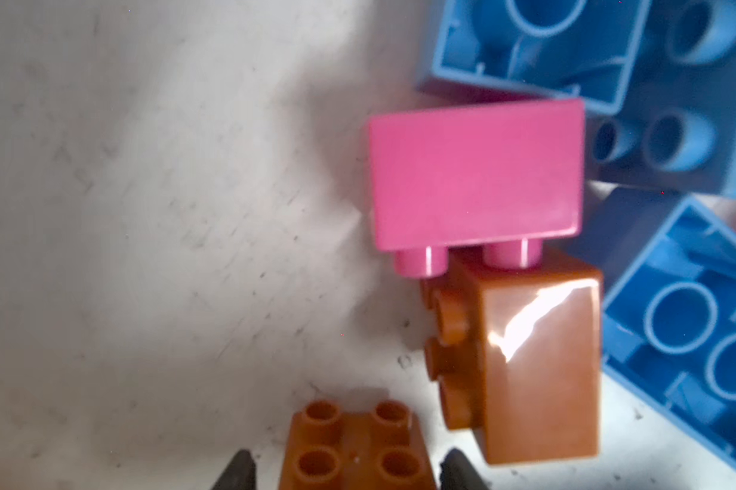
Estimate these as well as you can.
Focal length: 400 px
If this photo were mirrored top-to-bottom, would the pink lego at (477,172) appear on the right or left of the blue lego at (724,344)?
left
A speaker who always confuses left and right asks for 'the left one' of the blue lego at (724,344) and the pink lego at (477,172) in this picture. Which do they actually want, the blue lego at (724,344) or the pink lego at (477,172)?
the blue lego
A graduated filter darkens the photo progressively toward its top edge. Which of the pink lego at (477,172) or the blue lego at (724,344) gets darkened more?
the pink lego
